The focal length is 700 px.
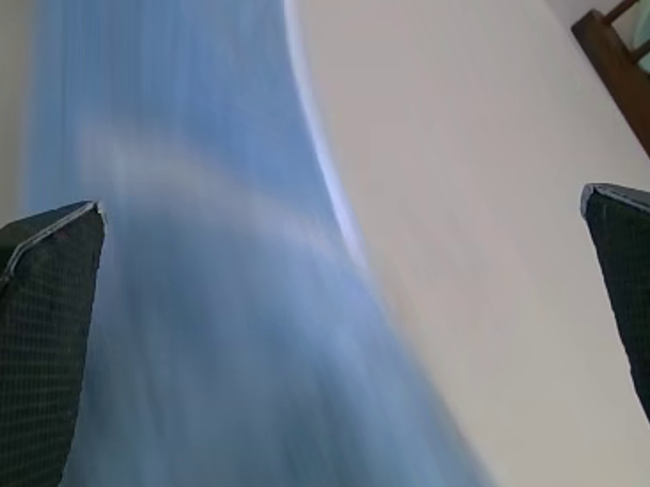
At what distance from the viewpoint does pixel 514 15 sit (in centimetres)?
47.2

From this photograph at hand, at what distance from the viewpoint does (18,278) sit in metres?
0.071

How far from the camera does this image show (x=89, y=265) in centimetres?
9.6

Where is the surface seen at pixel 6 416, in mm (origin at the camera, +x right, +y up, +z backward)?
(-31, -17, -67)

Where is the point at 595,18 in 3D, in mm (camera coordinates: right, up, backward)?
(200, 166, -518)

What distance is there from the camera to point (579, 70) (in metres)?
0.493

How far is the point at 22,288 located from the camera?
71 mm

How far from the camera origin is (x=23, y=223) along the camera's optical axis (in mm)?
84

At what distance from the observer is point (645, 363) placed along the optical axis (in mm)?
91

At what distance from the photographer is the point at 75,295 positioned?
8.9cm

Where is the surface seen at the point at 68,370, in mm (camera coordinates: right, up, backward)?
(-31, -15, -85)

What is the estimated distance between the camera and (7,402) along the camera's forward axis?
0.221 ft
